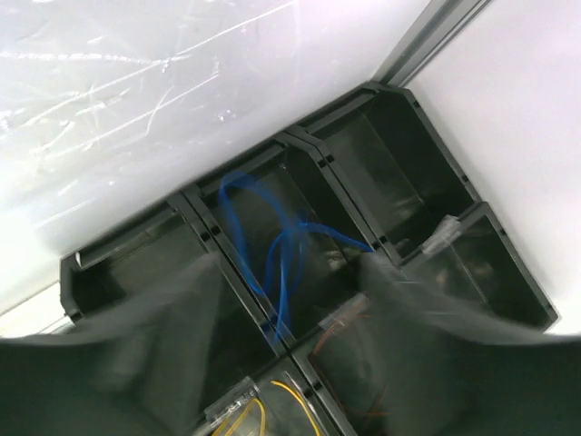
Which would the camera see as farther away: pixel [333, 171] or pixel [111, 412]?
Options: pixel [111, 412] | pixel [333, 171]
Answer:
pixel [333, 171]
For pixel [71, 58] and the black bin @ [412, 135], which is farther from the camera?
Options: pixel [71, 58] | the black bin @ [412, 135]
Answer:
the black bin @ [412, 135]
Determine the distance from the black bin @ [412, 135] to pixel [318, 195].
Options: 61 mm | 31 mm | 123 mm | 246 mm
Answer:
123 mm
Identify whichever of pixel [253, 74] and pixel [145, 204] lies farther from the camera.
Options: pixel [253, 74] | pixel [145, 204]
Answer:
pixel [145, 204]
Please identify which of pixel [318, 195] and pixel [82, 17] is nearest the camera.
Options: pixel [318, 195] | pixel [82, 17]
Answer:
pixel [82, 17]
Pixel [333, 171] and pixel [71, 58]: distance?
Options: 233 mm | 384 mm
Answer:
233 mm
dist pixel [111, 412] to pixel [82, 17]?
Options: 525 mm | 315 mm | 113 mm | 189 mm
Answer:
113 mm
